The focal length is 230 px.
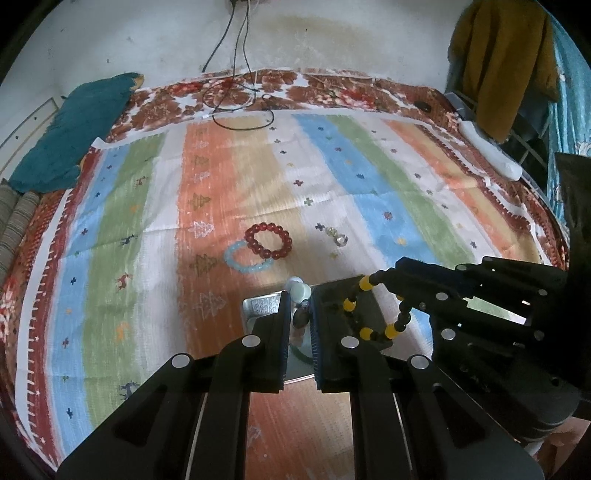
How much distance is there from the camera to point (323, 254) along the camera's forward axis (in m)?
0.337

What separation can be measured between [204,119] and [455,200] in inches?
28.78

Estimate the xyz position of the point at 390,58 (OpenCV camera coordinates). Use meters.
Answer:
(0.452, -0.922, 0.779)

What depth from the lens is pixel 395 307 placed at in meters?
0.284

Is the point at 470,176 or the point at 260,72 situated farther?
the point at 260,72

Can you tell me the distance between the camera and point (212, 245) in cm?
32.2

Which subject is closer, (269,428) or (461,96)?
(269,428)

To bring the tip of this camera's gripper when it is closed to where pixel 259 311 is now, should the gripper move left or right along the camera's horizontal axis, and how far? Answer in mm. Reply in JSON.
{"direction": "left", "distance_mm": 39}

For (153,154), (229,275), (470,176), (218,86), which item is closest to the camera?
(229,275)

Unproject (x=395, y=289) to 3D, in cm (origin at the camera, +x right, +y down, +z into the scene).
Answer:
(6.1, 2.9, 13.4)

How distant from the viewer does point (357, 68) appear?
824 mm

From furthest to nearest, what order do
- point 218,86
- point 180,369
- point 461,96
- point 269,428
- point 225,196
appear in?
1. point 461,96
2. point 218,86
3. point 225,196
4. point 269,428
5. point 180,369

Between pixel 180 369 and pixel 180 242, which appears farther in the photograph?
pixel 180 242

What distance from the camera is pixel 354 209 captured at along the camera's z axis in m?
0.397

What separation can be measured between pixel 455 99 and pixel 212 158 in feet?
4.324

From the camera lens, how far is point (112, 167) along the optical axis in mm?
413

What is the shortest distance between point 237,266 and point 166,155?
362mm

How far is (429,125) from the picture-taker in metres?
0.789

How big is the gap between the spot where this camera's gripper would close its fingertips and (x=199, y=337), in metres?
0.174

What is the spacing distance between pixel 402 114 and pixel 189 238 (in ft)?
3.069

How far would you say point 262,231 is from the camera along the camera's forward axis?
1.146 ft

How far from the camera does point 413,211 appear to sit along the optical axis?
0.421 m

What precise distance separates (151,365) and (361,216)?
0.394m

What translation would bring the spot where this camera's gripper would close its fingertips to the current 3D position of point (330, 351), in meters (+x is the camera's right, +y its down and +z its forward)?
(0.011, 0.004, -0.056)

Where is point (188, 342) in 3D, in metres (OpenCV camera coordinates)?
(-0.132, 0.118, 0.229)

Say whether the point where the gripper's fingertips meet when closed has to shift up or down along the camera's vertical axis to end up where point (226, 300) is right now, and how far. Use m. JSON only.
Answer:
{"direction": "down", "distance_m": 0.037}

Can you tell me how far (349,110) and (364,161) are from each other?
1.152ft
